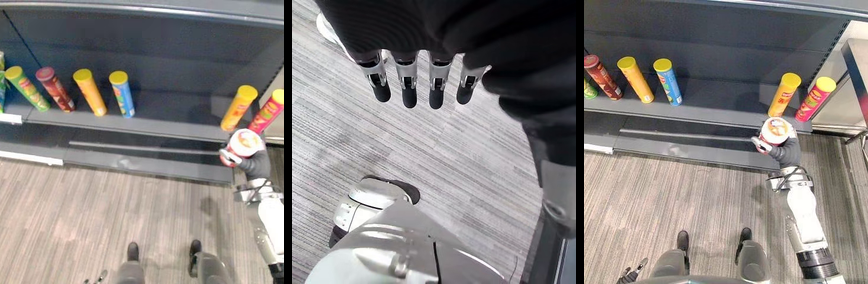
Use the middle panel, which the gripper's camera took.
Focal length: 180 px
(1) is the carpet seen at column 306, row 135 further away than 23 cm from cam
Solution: yes
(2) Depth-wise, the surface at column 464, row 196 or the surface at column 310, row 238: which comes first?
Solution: the surface at column 310, row 238
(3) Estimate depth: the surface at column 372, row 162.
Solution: 56.9 cm
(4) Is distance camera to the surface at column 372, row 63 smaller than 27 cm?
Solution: yes
